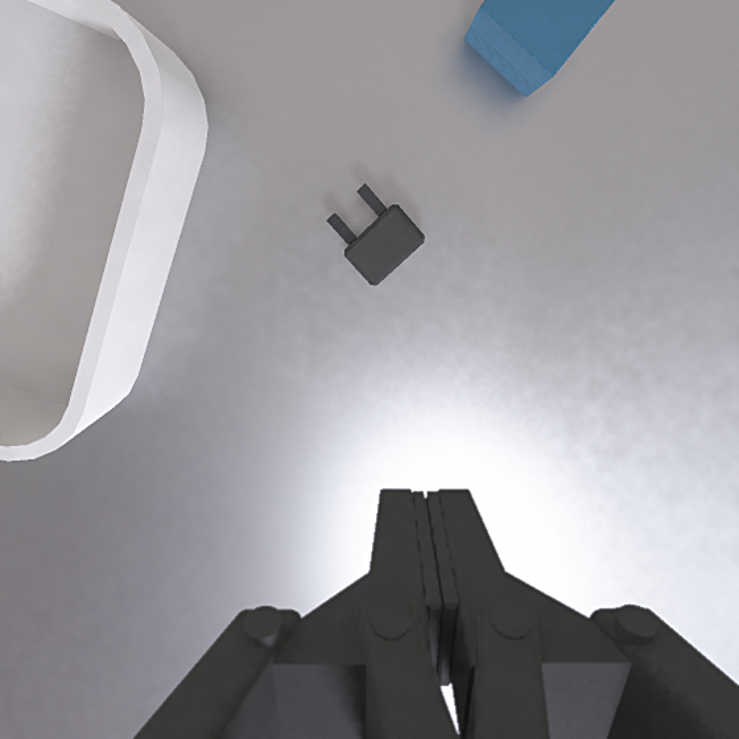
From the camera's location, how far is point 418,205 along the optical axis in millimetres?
291

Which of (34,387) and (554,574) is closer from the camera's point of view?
(34,387)

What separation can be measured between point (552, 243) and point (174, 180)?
0.20 meters

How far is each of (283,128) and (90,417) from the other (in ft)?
0.59

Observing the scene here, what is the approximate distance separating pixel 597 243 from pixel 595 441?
120 mm

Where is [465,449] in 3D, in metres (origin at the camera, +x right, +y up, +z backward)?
(0.060, -0.050, -0.331)

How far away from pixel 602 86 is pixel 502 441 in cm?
20.2

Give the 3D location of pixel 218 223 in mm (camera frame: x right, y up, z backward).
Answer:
(-84, 81, -294)

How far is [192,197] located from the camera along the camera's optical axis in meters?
0.29

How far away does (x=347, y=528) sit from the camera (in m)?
0.35

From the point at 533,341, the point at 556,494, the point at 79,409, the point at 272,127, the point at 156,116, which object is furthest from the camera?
the point at 556,494

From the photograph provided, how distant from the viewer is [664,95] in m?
0.28

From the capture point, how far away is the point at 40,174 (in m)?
0.28

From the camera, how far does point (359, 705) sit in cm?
6.5

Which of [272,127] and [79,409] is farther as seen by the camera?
[272,127]

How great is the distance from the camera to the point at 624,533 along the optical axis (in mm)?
347

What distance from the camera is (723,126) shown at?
28.0cm

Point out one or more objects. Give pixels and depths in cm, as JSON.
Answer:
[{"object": "block", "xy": [532, 36], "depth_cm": 23.0}, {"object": "charger", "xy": [379, 239], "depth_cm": 28.1}]
